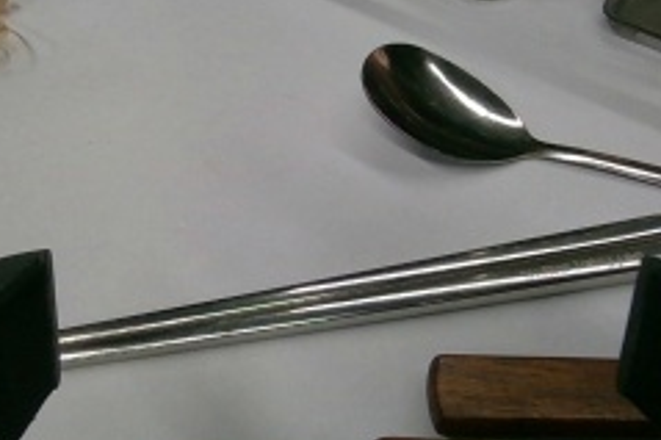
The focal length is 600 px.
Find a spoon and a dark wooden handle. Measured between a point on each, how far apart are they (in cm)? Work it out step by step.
Spoon: at (432, 101), depth: about 16.5 cm
Dark wooden handle: at (499, 397), depth: about 11.5 cm
Offset across the image: about 6.7 cm
Depth offset = 16.5 - 11.5 = 5.0 cm
Distance = sqrt(offset across the image^2 + depth offset^2) = sqrt(6.7^2 + 5.0^2) = 8.4 cm
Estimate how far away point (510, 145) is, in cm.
16.3
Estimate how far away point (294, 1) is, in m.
0.235
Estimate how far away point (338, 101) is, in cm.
19.3
